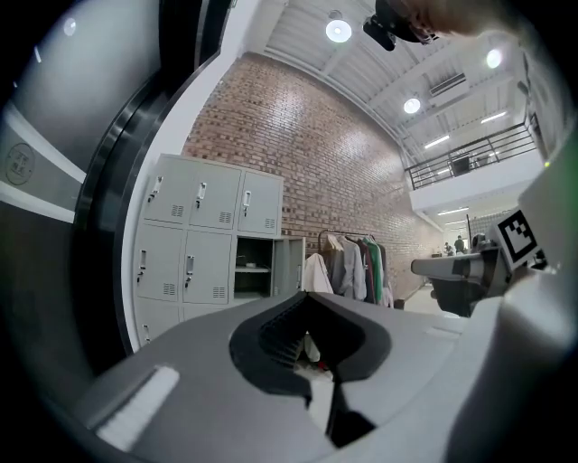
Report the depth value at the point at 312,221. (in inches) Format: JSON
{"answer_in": 65.9}
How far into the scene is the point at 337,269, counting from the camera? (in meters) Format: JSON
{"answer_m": 1.317}
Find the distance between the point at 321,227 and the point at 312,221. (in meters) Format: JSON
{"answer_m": 0.169}
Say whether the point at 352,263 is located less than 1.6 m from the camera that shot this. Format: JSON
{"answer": true}
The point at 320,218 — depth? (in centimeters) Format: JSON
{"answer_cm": 173.8}
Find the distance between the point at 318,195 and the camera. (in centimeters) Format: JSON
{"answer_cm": 177.4}
